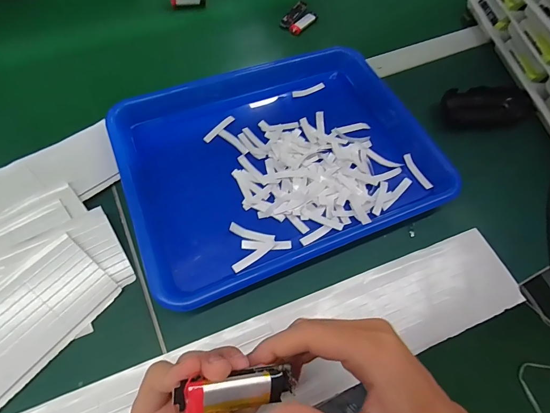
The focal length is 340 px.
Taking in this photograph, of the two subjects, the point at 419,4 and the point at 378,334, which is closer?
the point at 378,334

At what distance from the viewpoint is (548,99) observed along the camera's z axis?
0.44 metres

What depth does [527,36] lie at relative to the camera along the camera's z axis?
46.0 cm

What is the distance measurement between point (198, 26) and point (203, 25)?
1.5cm

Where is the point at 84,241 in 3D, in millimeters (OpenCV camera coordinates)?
(-177, 32, 304)

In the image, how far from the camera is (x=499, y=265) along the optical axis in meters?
0.35

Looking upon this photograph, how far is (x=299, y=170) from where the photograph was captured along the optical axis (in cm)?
37.3

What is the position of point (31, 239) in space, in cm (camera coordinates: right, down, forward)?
(-22.2, 2.9, 29.6)

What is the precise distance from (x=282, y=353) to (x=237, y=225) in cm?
14.9

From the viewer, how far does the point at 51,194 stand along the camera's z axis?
31.9 centimetres

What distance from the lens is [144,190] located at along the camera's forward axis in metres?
0.33

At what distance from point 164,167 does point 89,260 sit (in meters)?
0.12

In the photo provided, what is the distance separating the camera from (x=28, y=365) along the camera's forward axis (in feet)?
0.87

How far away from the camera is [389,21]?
0.69 metres

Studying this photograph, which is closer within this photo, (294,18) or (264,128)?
(264,128)

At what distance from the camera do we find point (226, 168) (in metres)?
0.37

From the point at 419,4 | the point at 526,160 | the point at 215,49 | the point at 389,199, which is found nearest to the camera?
the point at 389,199

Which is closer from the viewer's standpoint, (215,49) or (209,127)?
(209,127)

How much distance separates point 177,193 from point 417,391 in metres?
0.26

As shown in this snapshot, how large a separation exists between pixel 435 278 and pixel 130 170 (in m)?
0.32

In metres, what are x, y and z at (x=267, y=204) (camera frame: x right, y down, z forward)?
(-0.009, -0.003, 0.351)

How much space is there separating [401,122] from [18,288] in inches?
16.64

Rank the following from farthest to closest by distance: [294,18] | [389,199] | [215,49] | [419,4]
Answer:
[215,49]
[419,4]
[294,18]
[389,199]
